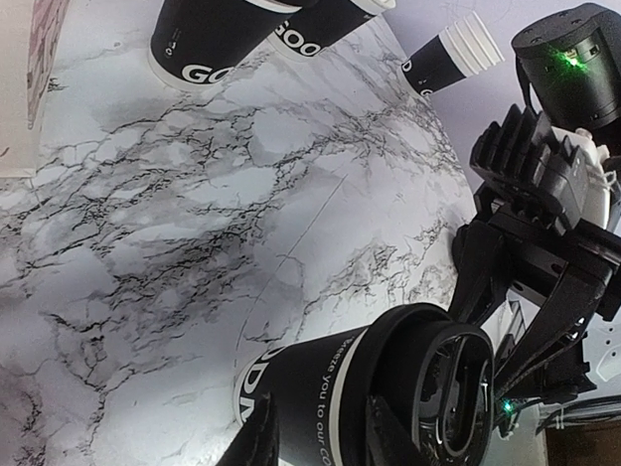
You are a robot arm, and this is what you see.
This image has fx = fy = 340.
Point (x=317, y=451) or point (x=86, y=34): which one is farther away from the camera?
That would be point (x=86, y=34).

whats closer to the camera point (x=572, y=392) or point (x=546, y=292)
The closer one is point (x=546, y=292).

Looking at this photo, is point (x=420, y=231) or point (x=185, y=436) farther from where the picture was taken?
It would be point (x=420, y=231).

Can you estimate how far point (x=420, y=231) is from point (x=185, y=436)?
Looks like 31.1 cm.

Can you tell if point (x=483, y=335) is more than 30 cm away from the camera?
Nope

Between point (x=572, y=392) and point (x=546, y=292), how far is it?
Close to 28.5 cm.

